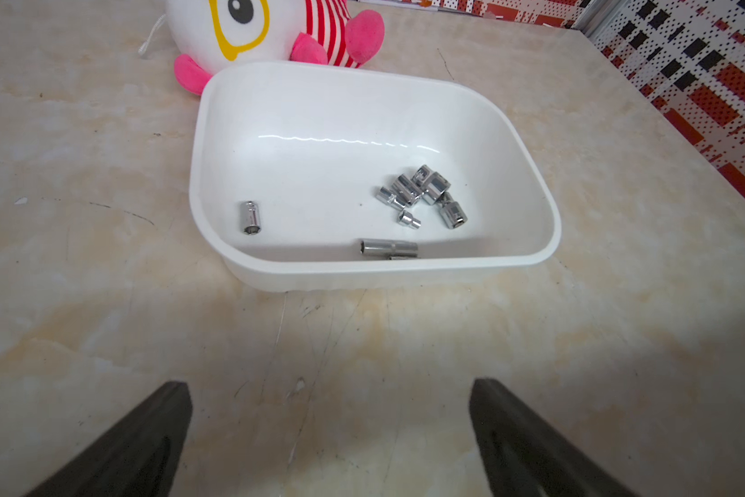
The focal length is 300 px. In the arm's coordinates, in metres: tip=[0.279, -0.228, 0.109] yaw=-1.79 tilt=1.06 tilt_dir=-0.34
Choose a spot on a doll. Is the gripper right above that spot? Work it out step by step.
Doll: pixel (247, 9)
Where the gripper would land: (292, 415)
Error right in the picture ≈ -0.062 m
Error up in the picture ≈ 0.265 m
Picture right, in the arm's axes = (cos(yaw), sin(yaw)) = (cos(-1.79), sin(-1.79)) = (-0.217, -0.976)
Picture up, in the arm's axes = (-sin(yaw), cos(yaw)) = (0.976, -0.217)
Move = error right · picture right + error up · picture up = -0.062 · (-0.217, -0.976) + 0.265 · (0.976, -0.217) = (0.272, 0.003) m
New position = tip + move = (0.279, -0.228) + (0.272, 0.003) = (0.551, -0.225) m
Distance to move = √(0.272² + 0.003²) = 0.272 m
Lined up (within 0.02 m)? 0.272 ≥ 0.02, so no
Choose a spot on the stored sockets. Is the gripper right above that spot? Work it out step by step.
Stored sockets: pixel (425, 194)
Where the gripper would land: (292, 415)
Error right in the picture ≈ 0.109 m
Error up in the picture ≈ 0.160 m
Picture right, in the arm's axes = (cos(yaw), sin(yaw)) = (cos(-1.79), sin(-1.79)) = (-0.217, -0.976)
Picture up, in the arm's axes = (-sin(yaw), cos(yaw)) = (0.976, -0.217)
Move = error right · picture right + error up · picture up = 0.109 · (-0.217, -0.976) + 0.160 · (0.976, -0.217) = (0.133, -0.141) m
New position = tip + move = (0.279, -0.228) + (0.133, -0.141) = (0.412, -0.369) m
Distance to move = √(0.133² + (-0.141)²) = 0.194 m
Lined up (within 0.02 m)? 0.194 ≥ 0.02, so no
